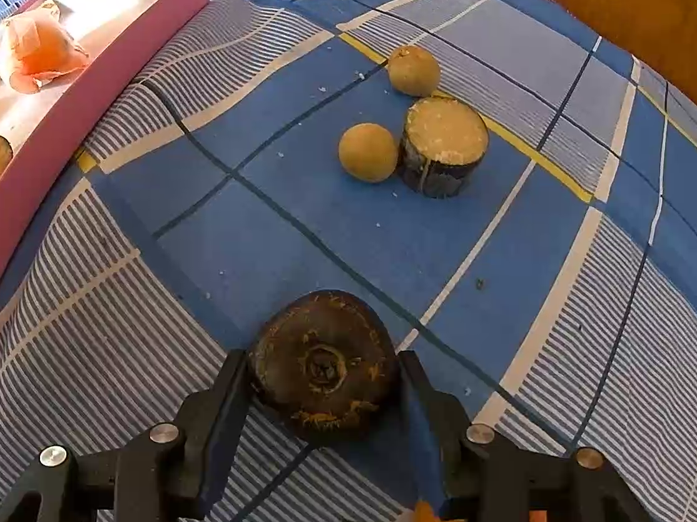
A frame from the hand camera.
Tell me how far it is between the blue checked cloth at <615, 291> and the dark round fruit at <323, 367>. 5.3 inches.
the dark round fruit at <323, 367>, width 1.6 inches.
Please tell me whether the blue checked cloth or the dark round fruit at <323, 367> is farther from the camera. The blue checked cloth.
